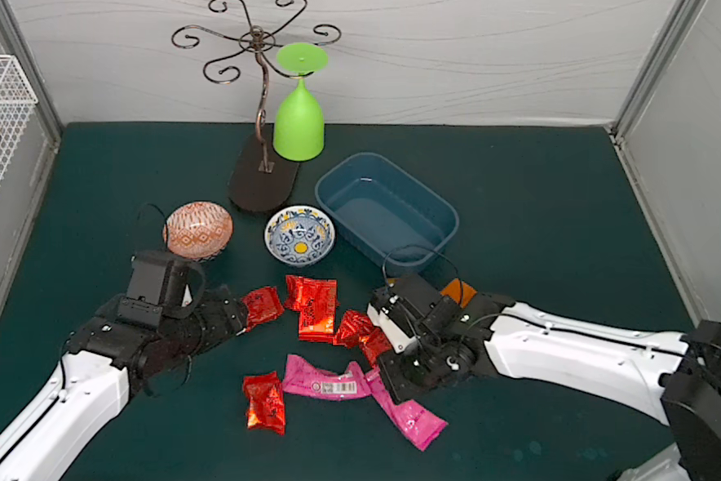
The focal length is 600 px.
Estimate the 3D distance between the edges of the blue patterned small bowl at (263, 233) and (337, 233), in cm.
12.8
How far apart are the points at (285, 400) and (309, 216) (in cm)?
31.9
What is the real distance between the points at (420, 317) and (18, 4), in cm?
86.9
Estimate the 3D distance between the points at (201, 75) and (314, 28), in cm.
19.7
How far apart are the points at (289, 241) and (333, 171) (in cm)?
15.2
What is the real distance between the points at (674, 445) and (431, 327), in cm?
26.5
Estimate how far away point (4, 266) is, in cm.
108.5
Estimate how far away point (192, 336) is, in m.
0.72
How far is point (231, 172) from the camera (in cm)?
115.1
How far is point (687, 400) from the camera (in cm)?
44.6
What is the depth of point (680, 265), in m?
1.09
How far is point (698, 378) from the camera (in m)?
0.50
